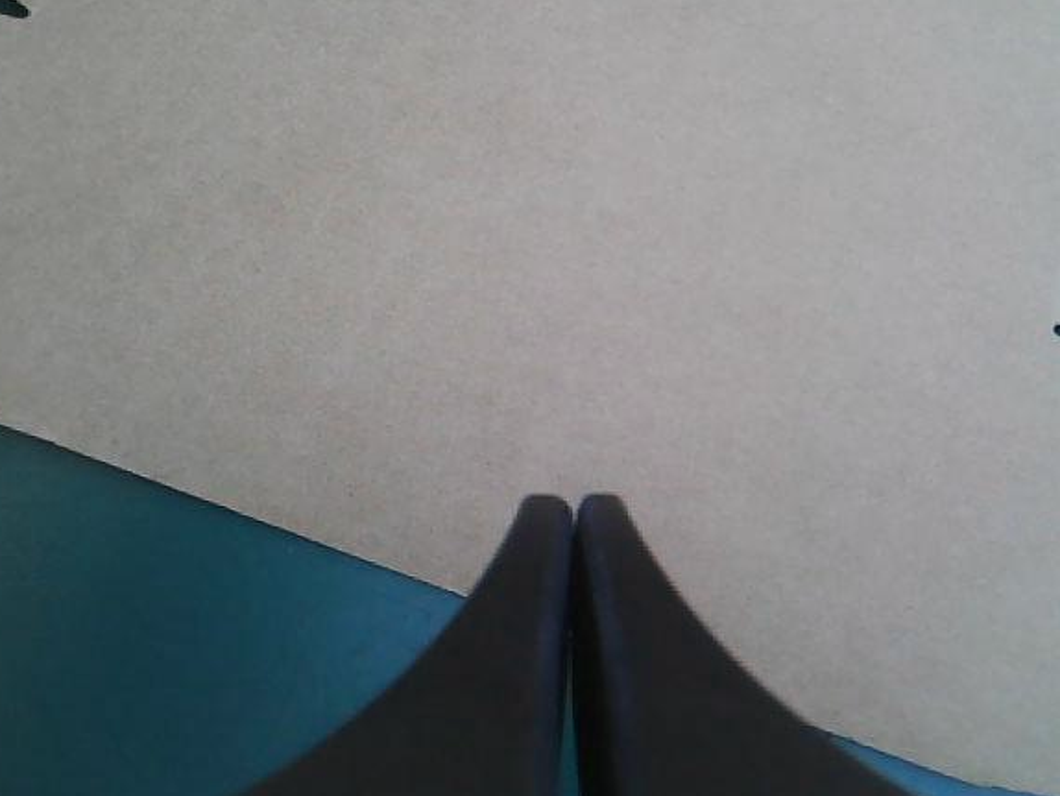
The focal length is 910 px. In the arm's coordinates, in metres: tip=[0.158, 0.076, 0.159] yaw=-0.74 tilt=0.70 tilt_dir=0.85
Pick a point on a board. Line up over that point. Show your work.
Board: at (564, 198)
Spot straight below the gripper: (570, 592)
Gap right in the image ≈ -0.003 m
Gap up in the image ≈ 0.094 m
Image right, in the arm's axes = (cos(yaw), sin(yaw)) = (cos(-0.74), sin(-0.74)) = (0.738, -0.674)
Image up, in the arm's axes = (-sin(yaw), cos(yaw)) = (0.674, 0.738)
Move = gap right × image right + gap up × image up = -0.003 × (0.738, -0.674) + 0.094 × (0.674, 0.738) = (0.061, 0.071) m
Target = tip + move = (0.158, 0.076) + (0.061, 0.071) = (0.219, 0.147) m
Distance to move = √(0.061² + 0.071²) = 0.094 m
Lined up before moving (within 0.02 m)? 0.094 ≥ 0.02, so no
